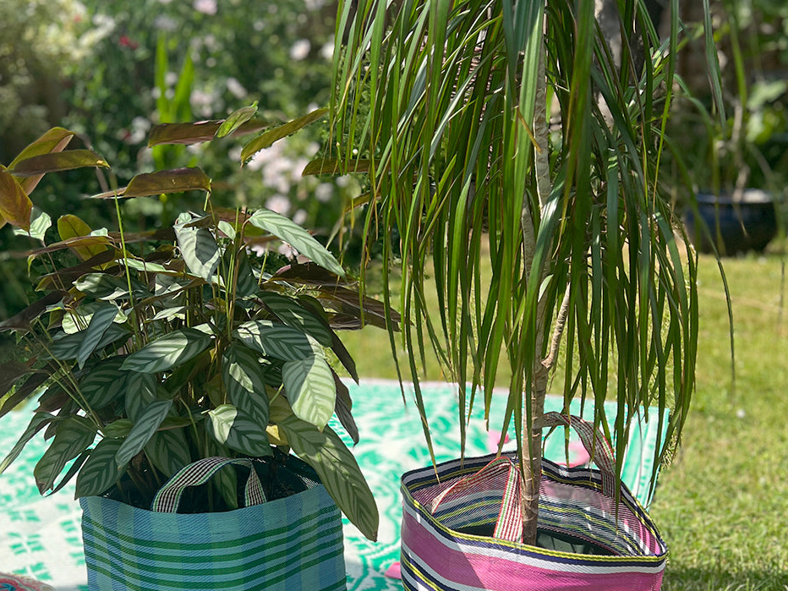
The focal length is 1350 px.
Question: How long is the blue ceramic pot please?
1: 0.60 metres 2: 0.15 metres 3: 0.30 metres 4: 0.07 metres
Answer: 3

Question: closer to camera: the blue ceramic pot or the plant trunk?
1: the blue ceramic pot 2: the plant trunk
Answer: 2

